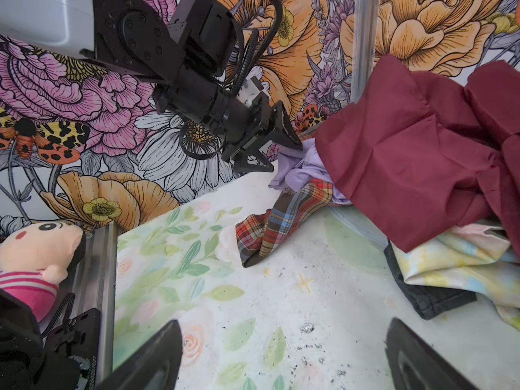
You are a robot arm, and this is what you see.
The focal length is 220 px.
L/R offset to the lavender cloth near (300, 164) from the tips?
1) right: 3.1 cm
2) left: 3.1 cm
1) right: 3.1 cm

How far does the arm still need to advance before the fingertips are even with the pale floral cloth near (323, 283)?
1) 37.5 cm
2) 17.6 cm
2) 17.6 cm

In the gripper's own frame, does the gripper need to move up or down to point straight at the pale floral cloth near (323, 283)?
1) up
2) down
2) down

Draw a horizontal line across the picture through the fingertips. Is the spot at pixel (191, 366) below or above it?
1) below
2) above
1) below

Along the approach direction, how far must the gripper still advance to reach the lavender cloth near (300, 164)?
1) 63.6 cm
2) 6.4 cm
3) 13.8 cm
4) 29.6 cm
4) 29.6 cm

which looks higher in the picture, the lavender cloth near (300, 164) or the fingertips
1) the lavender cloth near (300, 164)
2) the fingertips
1) the lavender cloth near (300, 164)

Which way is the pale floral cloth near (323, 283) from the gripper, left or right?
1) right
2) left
1) right

